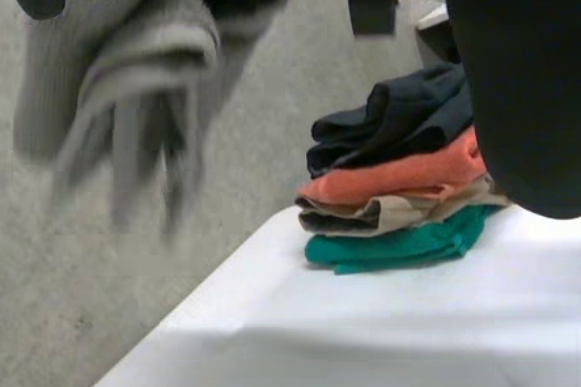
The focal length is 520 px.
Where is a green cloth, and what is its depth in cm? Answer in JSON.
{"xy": [433, 241], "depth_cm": 53.8}
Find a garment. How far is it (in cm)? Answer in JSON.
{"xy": [387, 213], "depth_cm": 54.3}
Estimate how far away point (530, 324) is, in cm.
41.6
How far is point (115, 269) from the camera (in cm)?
71.7
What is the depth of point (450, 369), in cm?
40.8
